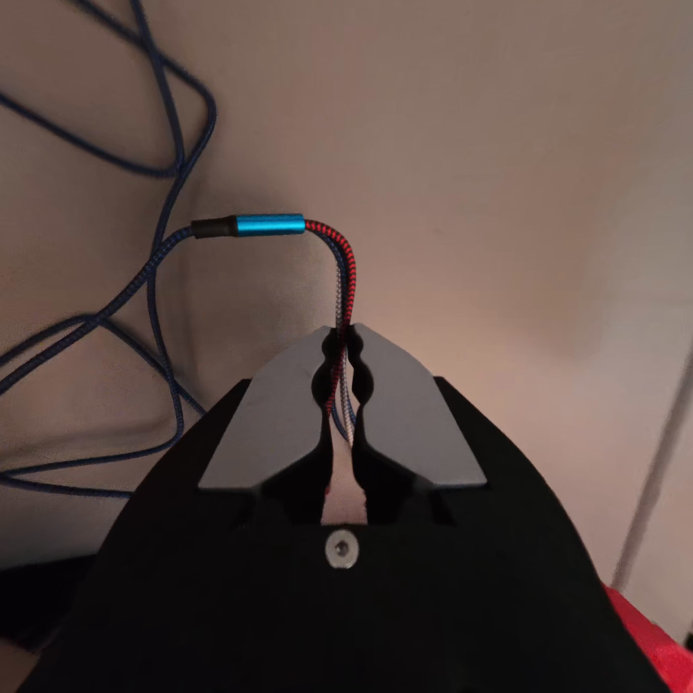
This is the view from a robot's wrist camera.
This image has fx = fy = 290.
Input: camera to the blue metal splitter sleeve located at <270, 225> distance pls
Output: 0.106m
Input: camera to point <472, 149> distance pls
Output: 0.168m
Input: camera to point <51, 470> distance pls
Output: 0.168m
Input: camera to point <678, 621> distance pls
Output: 0.388m
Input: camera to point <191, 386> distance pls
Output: 0.174m
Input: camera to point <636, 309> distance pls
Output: 0.226m
